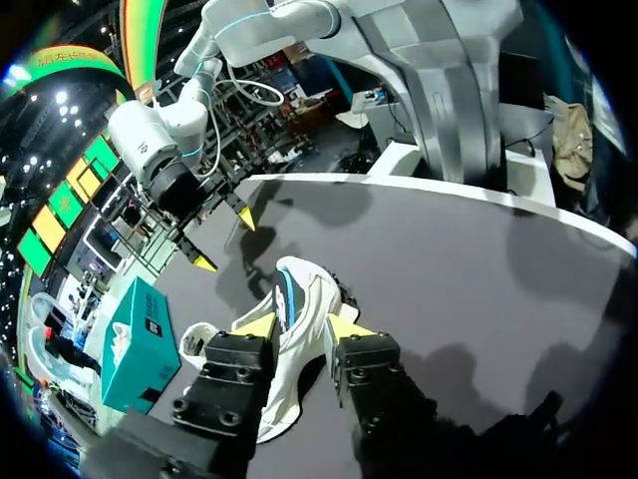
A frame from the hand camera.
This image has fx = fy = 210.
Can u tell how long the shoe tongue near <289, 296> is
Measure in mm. 66 millimetres or so.
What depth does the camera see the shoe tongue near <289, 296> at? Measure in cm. Around 22.3 centimetres.
